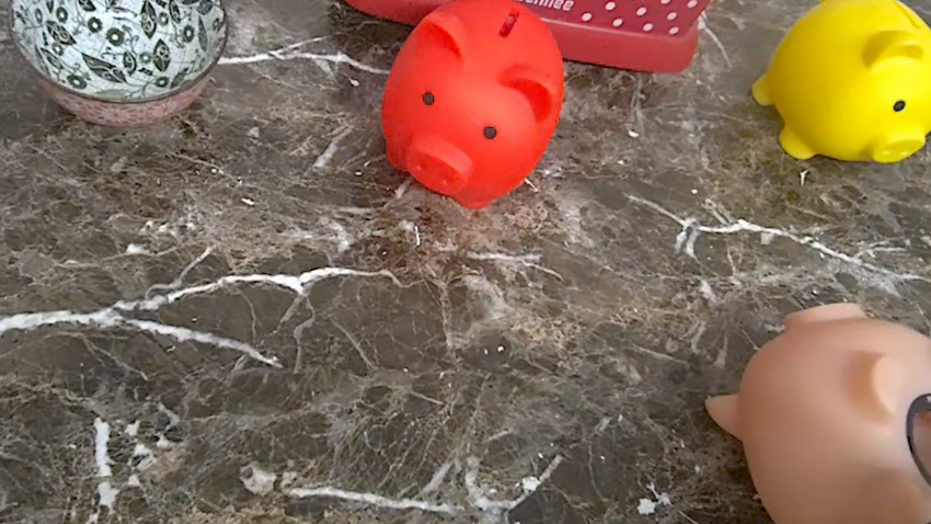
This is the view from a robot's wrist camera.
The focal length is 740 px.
<question>How much jaw opening does the red piggy bank at (470, 112) require?
Options: 0.046 meters | 0.094 meters</question>
<answer>0.094 meters</answer>
